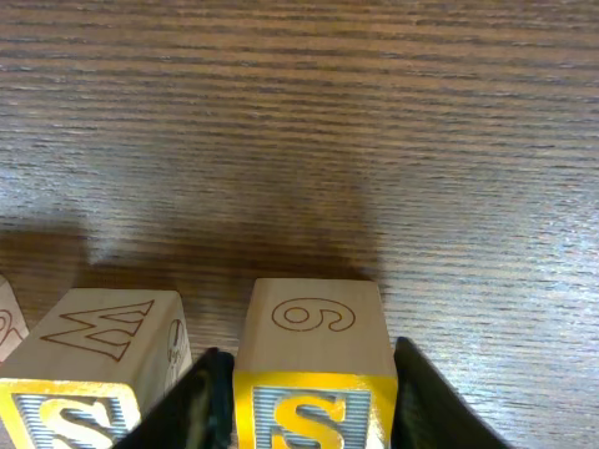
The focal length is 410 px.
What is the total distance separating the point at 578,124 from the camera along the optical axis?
8.1cm

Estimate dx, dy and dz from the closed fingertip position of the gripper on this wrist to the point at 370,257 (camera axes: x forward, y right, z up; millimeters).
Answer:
(2, 18, 26)

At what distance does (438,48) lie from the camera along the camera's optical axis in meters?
0.077

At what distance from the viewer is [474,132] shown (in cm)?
8.3

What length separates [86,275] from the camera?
103 millimetres

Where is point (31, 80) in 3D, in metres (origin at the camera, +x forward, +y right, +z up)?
(0.083, -0.055, 0.030)

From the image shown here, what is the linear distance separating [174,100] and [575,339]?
0.114 m

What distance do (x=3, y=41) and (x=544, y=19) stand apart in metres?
0.105

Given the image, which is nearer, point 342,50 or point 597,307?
point 342,50

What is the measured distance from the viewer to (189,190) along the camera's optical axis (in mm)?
92

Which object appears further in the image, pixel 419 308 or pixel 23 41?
pixel 419 308

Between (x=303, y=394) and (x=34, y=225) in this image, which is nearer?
(x=303, y=394)

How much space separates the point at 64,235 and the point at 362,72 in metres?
0.080

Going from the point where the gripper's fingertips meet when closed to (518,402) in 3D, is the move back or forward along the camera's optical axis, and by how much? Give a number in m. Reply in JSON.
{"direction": "forward", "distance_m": 0.020}

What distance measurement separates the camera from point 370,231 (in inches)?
3.70

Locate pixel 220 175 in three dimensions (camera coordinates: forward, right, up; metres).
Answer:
(0.090, -0.018, 0.011)

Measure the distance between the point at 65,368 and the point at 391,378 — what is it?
65 millimetres

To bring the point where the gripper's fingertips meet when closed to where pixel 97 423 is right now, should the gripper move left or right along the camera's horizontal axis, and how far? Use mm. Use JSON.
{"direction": "left", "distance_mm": 41}

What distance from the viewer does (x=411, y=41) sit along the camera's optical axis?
3.00 inches

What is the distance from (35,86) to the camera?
0.276 feet

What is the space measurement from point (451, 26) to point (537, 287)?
0.211 feet

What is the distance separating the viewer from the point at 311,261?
0.322ft

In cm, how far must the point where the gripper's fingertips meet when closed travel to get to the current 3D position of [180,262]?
3.8

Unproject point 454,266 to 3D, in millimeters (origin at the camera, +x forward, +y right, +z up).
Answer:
(97, 37, -10)
